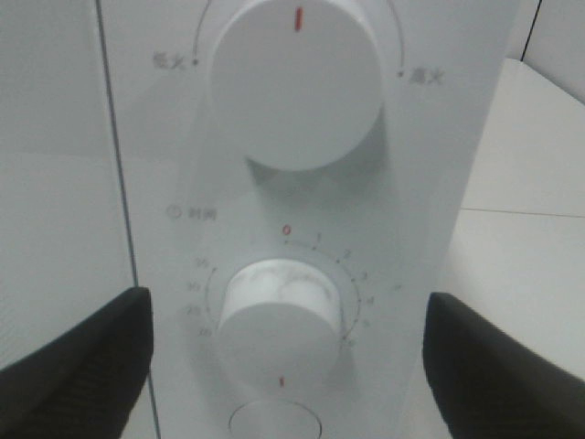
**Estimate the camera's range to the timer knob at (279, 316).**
about 12.3 cm

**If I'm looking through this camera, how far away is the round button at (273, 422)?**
about 17.4 cm

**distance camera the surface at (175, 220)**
about 12.9 cm

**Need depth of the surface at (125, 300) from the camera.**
about 10.4 cm

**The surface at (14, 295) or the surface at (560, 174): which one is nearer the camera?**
the surface at (14, 295)

